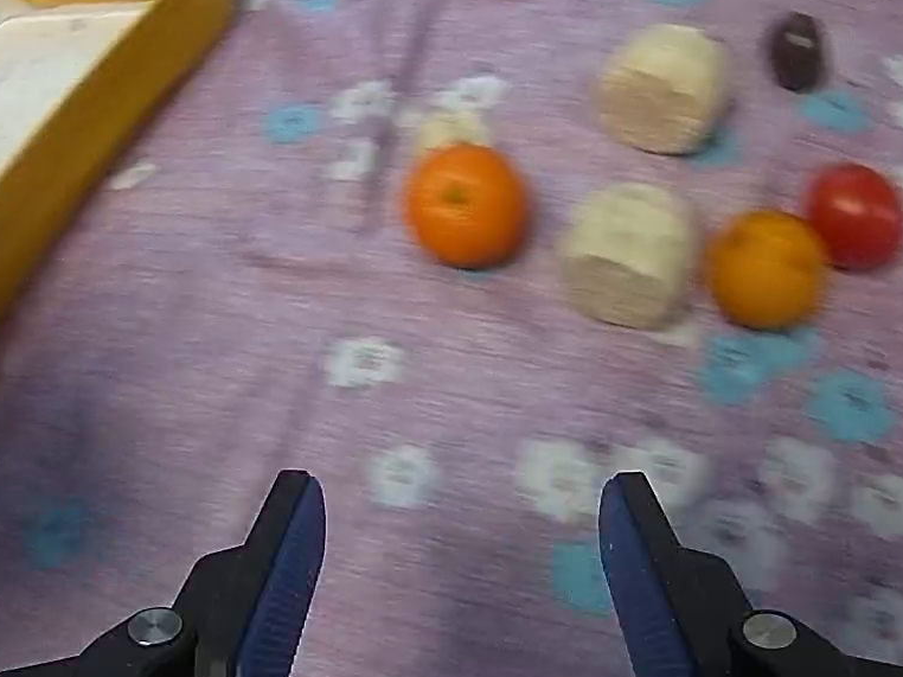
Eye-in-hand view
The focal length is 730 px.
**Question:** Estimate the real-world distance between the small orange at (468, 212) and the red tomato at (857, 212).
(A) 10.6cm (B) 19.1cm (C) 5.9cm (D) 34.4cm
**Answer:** A

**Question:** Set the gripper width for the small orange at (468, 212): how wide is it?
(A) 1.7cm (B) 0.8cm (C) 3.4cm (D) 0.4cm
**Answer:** C

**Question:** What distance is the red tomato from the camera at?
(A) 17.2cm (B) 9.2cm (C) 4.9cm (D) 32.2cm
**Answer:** A

